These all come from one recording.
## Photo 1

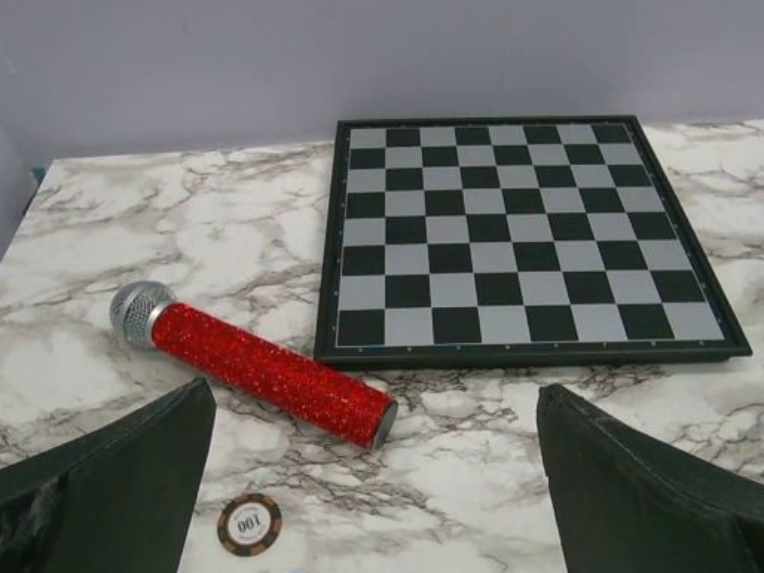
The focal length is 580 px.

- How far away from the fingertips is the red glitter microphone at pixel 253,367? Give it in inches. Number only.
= 10.5
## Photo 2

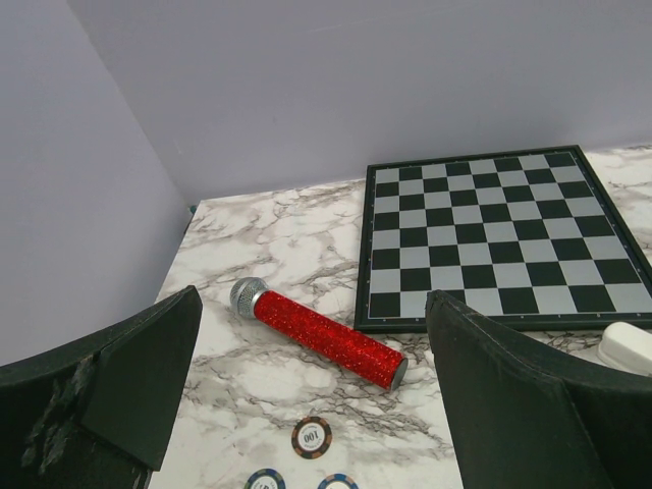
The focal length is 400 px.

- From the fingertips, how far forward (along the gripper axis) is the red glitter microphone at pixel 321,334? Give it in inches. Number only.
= 4.8
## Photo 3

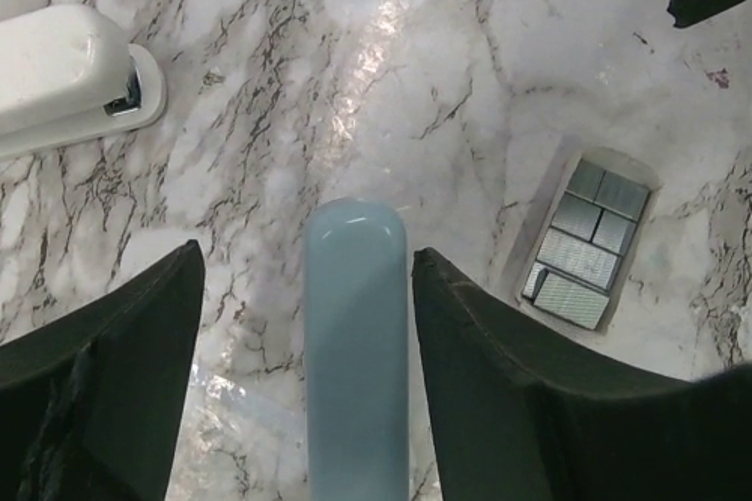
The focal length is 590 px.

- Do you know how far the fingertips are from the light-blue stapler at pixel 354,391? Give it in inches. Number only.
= 1.4
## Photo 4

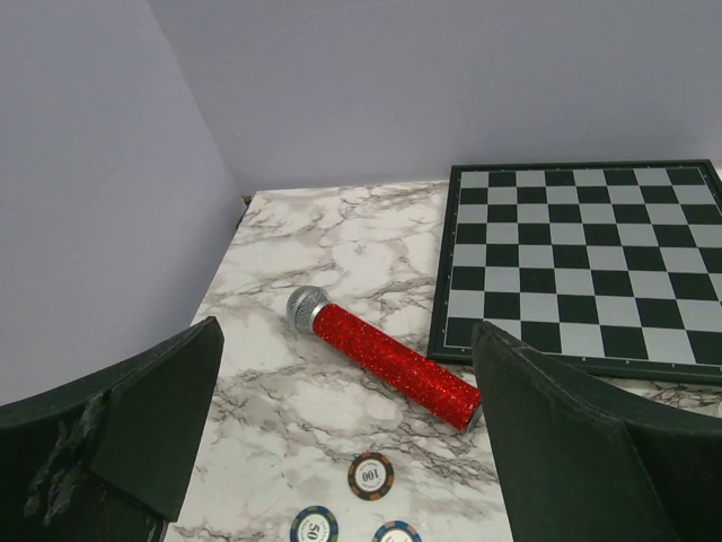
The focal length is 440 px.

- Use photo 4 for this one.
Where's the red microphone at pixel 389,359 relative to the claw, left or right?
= right
